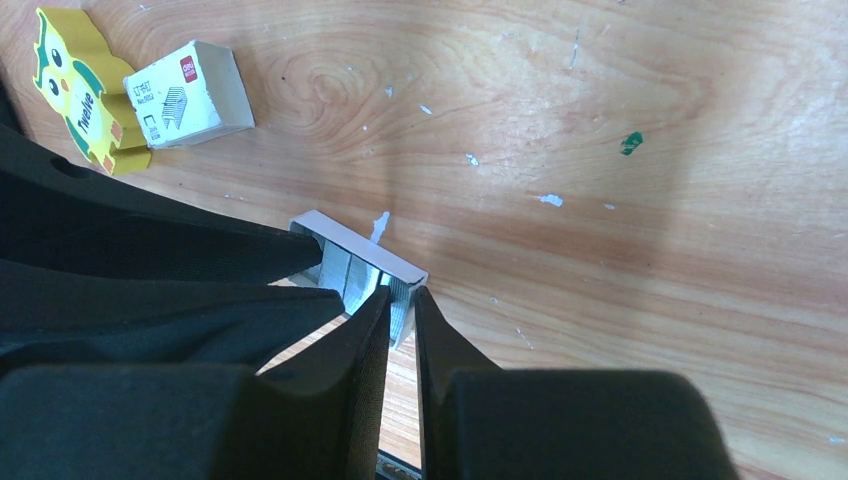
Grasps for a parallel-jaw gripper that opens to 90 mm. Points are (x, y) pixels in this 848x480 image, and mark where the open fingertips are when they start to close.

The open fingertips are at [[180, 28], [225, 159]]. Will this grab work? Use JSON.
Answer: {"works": true}

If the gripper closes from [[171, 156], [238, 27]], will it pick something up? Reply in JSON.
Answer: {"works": true}

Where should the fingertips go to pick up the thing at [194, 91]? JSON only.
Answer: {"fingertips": [[175, 31], [218, 161]]}

